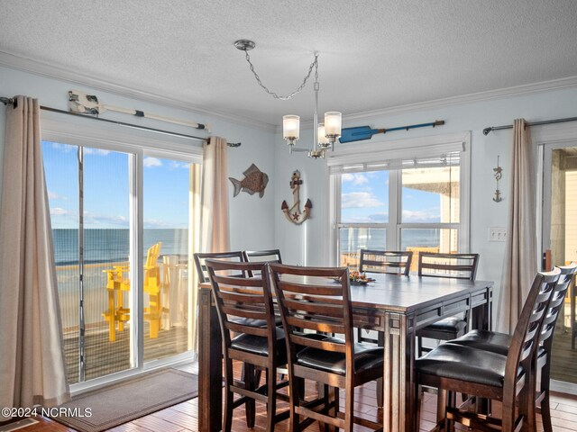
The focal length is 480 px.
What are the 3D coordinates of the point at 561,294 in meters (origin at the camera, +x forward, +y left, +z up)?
(2.47, -1.41, -0.41)

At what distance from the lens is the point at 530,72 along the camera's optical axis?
3625 millimetres

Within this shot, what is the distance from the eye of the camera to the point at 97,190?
13.0ft

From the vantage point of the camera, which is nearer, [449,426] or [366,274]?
[449,426]

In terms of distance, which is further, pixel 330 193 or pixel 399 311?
pixel 330 193

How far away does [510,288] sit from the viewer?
390 cm

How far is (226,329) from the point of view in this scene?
111 inches

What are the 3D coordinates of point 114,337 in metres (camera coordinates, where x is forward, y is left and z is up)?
(4.07, 1.48, -1.03)

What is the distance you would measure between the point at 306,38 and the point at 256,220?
2776 millimetres

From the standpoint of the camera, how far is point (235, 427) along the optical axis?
3080 millimetres

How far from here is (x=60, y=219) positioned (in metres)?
3.68

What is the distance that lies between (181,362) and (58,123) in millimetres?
2411

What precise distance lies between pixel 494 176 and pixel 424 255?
102 centimetres

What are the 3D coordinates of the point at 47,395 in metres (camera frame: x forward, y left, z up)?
(3.33, 1.68, -1.25)

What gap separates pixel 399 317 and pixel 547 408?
1.27 m

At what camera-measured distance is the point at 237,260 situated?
4.97 metres

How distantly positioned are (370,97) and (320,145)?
147cm

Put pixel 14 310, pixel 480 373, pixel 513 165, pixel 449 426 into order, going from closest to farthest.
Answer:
pixel 480 373, pixel 449 426, pixel 14 310, pixel 513 165

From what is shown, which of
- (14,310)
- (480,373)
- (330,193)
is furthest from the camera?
(330,193)

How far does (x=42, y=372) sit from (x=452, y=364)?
273cm

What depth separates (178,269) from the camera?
4625 mm

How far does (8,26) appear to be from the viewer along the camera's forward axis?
9.17ft

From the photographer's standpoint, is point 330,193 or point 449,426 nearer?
point 449,426
